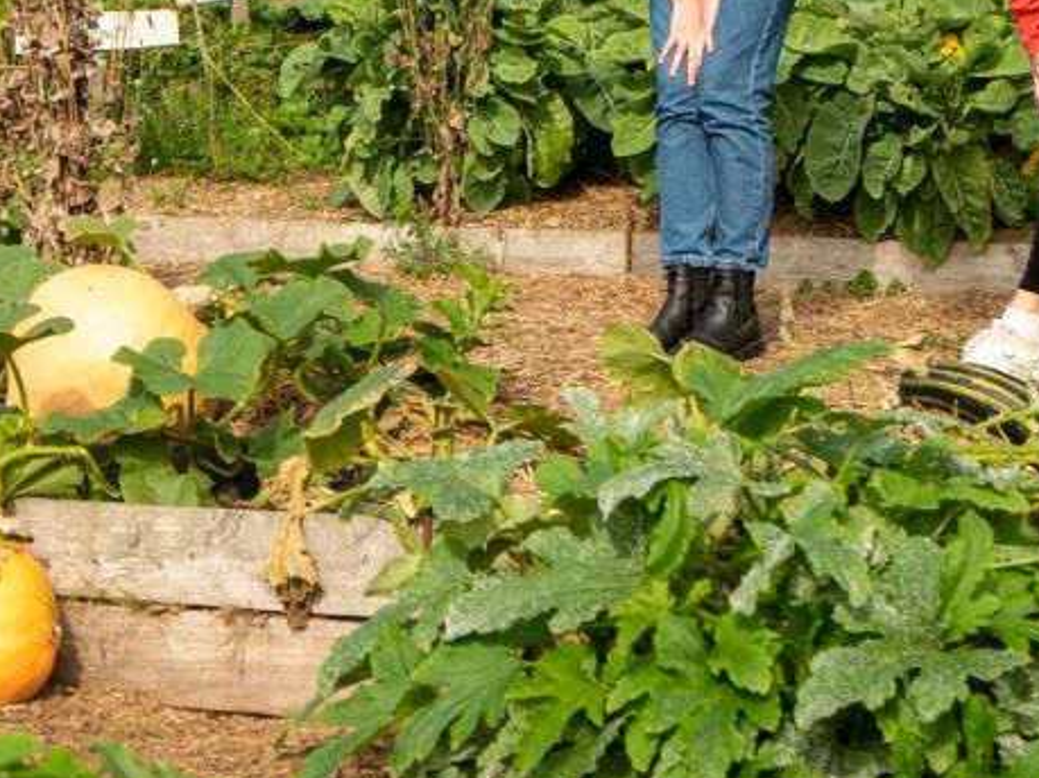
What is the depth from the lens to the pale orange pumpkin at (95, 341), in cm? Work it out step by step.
Edge pixels: (11, 353), (198, 353)
True size across the view ≈ 32.7 cm
Apparent size = 198 − 11 = 187 px
Focal length ≈ 2310 px
Distance from the camera = focal length × true size / apparent size = 2310 × 32.7 / 187 = 403.9 cm
